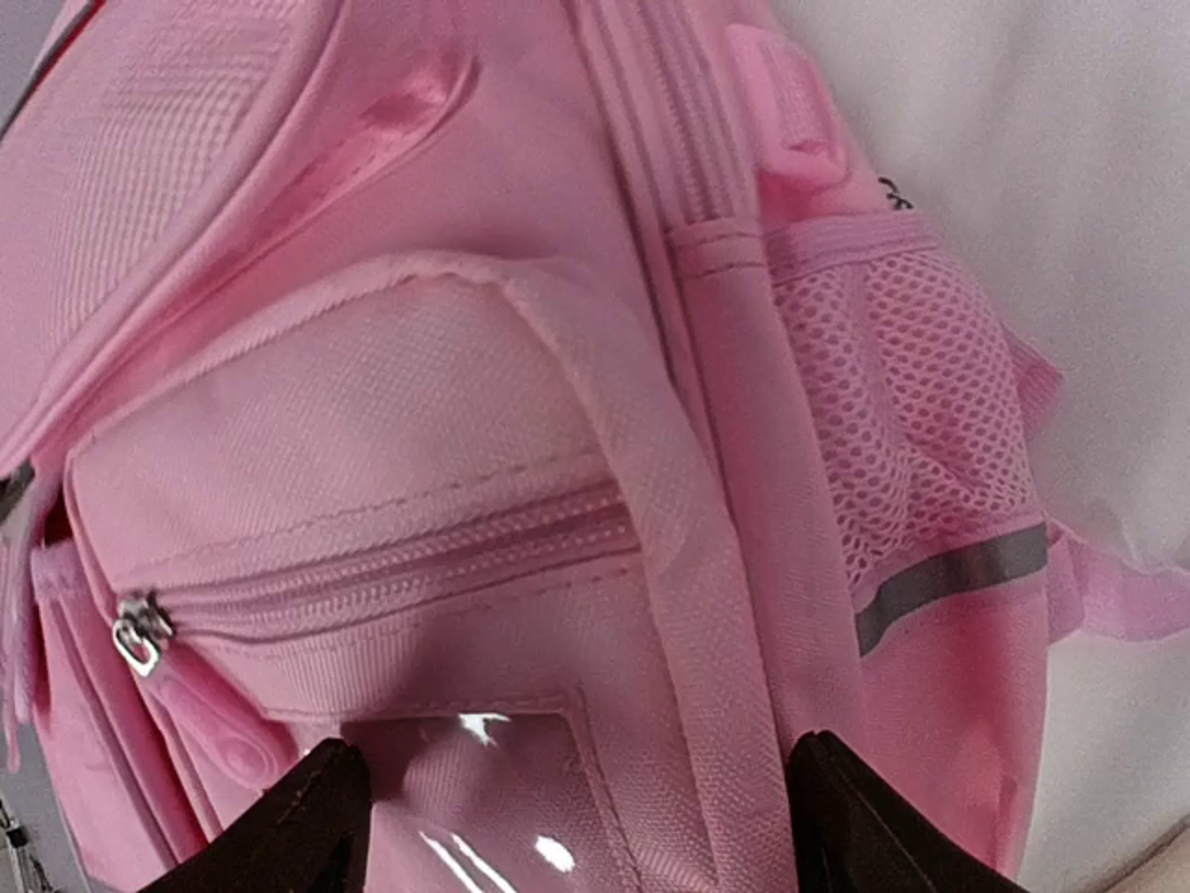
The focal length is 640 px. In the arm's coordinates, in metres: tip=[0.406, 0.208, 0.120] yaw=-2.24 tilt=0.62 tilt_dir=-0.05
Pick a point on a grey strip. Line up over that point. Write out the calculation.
Grey strip: at (947, 581)
Where the gripper would land: (595, 768)
Offset right in the image ≈ 0.062 m
Offset up in the image ≈ 0.022 m
Image right, in the arm's axes = (cos(yaw), sin(yaw)) = (cos(-2.24), sin(-2.24)) = (-0.620, -0.784)
Image up, in the arm's axes = (-sin(yaw), cos(yaw)) = (0.784, -0.620)
Move = offset right × image right + offset up × image up = 0.062 × (-0.620, -0.784) + 0.022 × (0.784, -0.620) = (-0.021, -0.062) m
Goal = tip + move = (0.406, 0.208) + (-0.021, -0.062) = (0.385, 0.146) m
Length of the move = √((-0.021)² + (-0.062)²) = 0.065 m
Lined up before moving (within 0.02 m)? 0.065 ≥ 0.02, so no
